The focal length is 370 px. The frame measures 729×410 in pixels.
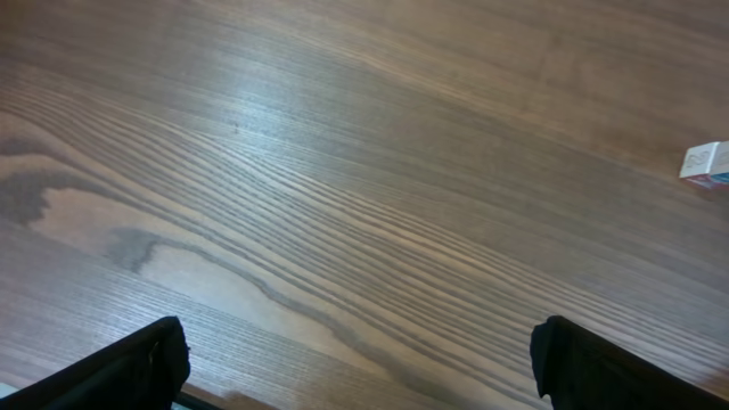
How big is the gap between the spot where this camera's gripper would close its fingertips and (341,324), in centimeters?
26.5

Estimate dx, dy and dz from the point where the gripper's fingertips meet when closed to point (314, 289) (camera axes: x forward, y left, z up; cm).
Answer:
(25.6, 4.7, -4.6)

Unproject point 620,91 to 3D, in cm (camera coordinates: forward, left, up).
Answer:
(35.8, -24.8, 11.2)

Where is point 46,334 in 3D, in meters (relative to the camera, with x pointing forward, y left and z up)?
(0.358, 0.313, -0.126)

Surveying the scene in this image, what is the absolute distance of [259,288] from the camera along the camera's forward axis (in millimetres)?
354

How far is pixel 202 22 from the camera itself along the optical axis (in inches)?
15.01

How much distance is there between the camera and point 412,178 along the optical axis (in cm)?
35.7

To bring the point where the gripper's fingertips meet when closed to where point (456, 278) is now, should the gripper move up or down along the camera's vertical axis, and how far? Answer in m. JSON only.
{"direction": "down", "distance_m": 0.034}

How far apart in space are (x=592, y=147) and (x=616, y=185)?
42 millimetres

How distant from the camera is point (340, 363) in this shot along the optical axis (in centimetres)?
34.4

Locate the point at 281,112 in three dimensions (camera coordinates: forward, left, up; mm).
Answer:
(368, 84, 93)

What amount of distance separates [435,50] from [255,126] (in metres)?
0.195

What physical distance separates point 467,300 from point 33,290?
42.5 centimetres

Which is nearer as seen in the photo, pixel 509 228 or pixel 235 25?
pixel 509 228

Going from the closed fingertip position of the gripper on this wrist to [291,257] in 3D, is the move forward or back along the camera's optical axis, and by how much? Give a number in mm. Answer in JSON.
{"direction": "forward", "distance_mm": 260}

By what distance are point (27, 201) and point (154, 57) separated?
194mm

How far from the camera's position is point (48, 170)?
1.228ft

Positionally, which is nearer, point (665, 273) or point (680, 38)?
point (665, 273)

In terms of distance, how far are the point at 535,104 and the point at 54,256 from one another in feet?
1.644

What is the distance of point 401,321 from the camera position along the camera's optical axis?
34.5 cm

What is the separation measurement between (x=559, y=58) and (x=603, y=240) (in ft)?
0.598

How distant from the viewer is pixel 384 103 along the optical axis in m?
0.365

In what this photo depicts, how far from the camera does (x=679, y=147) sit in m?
0.350

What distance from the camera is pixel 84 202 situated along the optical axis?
0.369 metres
